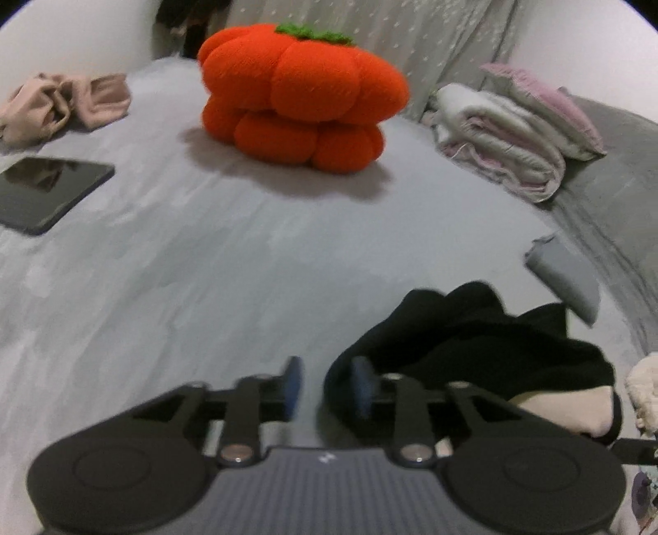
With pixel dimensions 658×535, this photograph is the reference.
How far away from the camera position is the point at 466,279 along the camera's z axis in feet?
1.324

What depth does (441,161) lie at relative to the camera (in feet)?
2.836

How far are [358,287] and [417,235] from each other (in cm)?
18.3

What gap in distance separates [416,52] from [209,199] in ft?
7.554

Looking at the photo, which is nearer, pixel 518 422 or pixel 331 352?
pixel 518 422

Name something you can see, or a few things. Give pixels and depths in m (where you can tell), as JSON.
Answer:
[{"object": "crumpled beige cloth", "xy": [62, 104]}, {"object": "glossy dark tablet", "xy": [44, 191]}, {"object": "grey bedsheet", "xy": [185, 268], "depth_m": 0.263}, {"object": "black-and-cream garment", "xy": [472, 349]}, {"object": "folded white-and-pink blanket", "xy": [514, 135], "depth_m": 0.836}]

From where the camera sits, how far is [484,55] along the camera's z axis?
1.626 metres

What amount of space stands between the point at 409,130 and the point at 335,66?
90.2cm

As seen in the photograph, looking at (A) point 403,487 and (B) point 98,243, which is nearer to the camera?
(A) point 403,487

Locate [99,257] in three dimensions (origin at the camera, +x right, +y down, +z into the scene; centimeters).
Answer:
(-21.9, -3.2, 23.6)

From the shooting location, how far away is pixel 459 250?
0.461 metres

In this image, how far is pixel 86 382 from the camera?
0.524 ft

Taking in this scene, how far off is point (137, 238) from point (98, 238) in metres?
0.046

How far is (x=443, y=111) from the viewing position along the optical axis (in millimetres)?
1027

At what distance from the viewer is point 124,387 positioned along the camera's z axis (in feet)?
0.559

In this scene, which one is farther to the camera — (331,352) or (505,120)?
(505,120)

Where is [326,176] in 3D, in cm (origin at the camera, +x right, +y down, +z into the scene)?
(-0.2, -19.3, 49.7)

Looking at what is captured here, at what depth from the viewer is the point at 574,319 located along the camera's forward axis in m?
0.450
